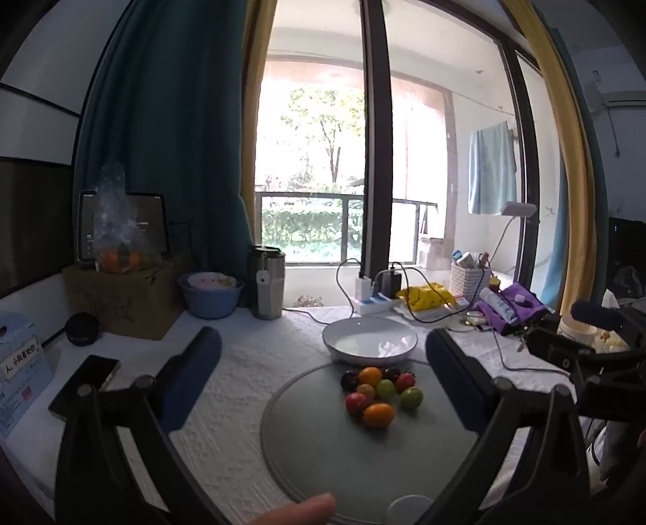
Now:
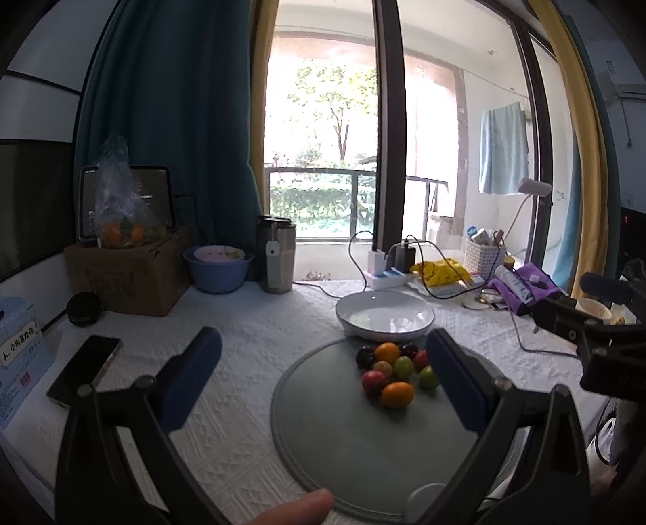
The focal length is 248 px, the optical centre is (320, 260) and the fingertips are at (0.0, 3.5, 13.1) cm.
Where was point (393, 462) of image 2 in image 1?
[374, 476]
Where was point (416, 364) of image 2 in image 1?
[398, 386]
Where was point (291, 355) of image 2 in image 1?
[280, 379]
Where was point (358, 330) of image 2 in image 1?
[343, 356]
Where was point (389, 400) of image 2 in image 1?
[371, 420]
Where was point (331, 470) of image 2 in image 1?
[317, 483]
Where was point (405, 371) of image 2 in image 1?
[386, 393]
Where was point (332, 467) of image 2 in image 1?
[318, 481]
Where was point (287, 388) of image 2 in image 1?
[276, 409]
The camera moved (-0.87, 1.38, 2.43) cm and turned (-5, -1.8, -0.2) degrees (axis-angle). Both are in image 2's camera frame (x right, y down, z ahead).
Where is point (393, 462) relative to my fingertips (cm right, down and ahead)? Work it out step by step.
Match in image 1: (374, 476)
Lens distortion: too large to triangulate
Depth ≈ 16.6 cm
Right of the camera ≈ 6.7 cm
Down from the camera ≈ 18.8 cm
Offset = (right, down, depth) − fingertips = (6.7, 18.8, 16.6) − (0.0, 3.5, 13.1) = (6.7, 15.3, 3.5) cm
If I closed now, would that point be between the fingertips? no
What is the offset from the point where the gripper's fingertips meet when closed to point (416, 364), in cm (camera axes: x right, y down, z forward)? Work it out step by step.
Match in image 1: (398, 386)
Lens distortion: too large to triangulate
Depth ≈ 29.3 cm
Right of the camera ≈ 12.9 cm
Down from the camera ≈ 13.9 cm
Offset = (right, down, depth) − fingertips = (12.9, 13.9, 29.3) − (0.0, 3.5, 13.1) = (12.9, 10.4, 16.2) cm
If I closed now, would that point be between the fingertips? no
